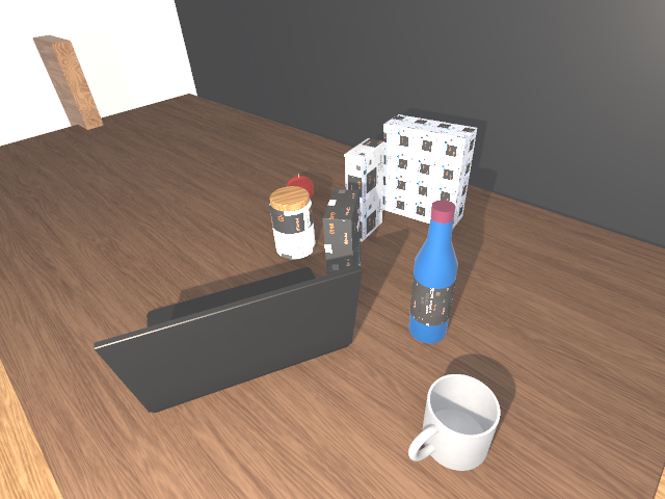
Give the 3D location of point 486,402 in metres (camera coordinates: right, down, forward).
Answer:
(0.186, 0.185, 0.492)

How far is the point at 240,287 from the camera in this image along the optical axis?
2.447ft

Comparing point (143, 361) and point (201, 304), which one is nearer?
point (143, 361)

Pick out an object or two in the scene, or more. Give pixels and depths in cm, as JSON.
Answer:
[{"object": "box", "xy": [425, 165], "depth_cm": 83.1}, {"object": "jar", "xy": [292, 221], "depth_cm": 76.3}, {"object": "laptop", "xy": [234, 336], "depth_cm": 49.5}]

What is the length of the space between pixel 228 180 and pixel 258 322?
0.715 m

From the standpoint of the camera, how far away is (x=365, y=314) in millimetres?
693

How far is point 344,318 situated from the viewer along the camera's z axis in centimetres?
56.6

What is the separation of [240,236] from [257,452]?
1.615 feet

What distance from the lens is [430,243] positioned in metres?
0.546

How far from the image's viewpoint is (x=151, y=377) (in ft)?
1.621

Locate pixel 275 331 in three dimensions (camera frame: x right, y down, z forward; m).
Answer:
(-0.073, 0.105, 0.523)

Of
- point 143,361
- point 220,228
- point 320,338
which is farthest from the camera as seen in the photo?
point 220,228

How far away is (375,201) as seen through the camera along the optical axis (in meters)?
0.852

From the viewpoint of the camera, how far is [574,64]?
31.20 inches

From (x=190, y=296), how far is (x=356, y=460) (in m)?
0.421

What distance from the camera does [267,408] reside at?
22.09 inches

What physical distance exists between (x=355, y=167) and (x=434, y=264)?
0.292 metres

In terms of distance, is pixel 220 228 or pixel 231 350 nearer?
pixel 231 350
